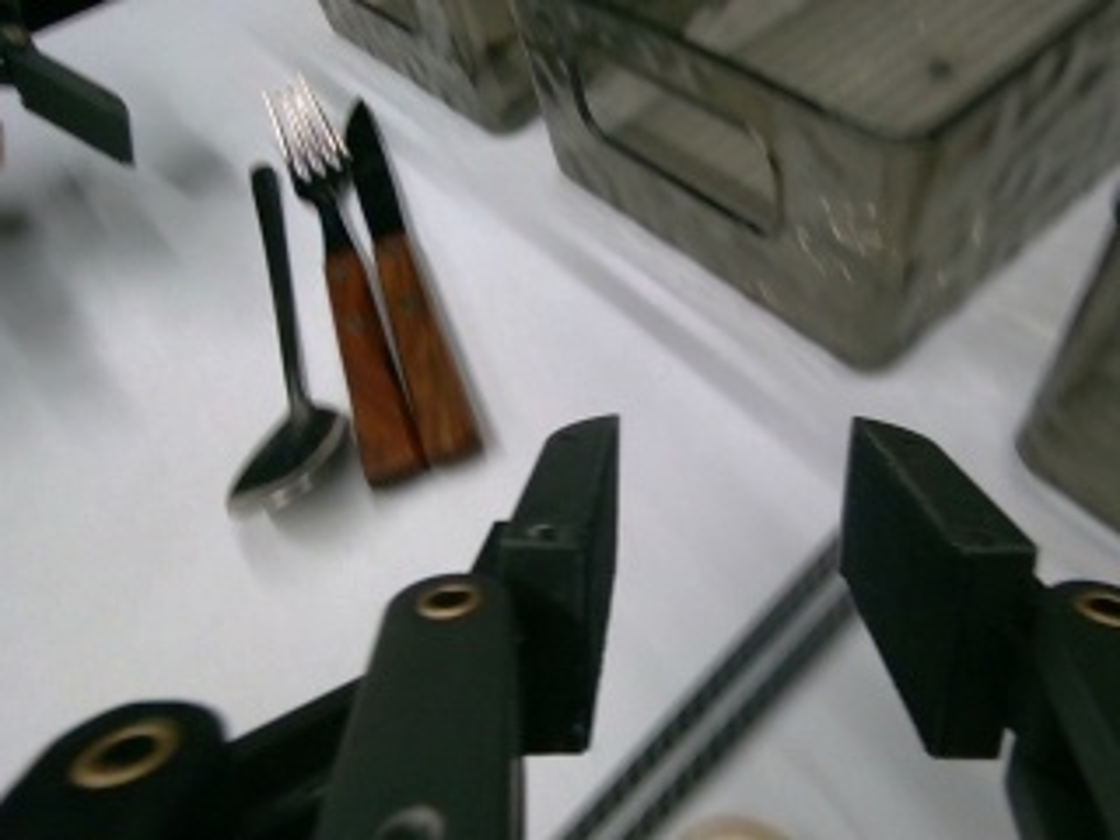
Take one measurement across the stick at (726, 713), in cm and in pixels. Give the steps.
True size ≈ 1.3 cm
Opposite edges: (698, 687), (745, 730)
Size in the image = sqrt((745 - 698)^2 + (730 - 687)^2) = 64 px
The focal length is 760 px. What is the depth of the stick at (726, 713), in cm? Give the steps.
Distance from the camera = focal length * true size / size in the image = 760 * 1.3 / 64 = 15.4 cm
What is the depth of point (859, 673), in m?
0.17
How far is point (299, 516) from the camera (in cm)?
21.1
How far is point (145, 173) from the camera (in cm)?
32.5
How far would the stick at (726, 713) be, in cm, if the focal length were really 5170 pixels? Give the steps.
Distance from the camera = focal length * true size / size in the image = 5170 * 1.3 / 64 = 105.0 cm
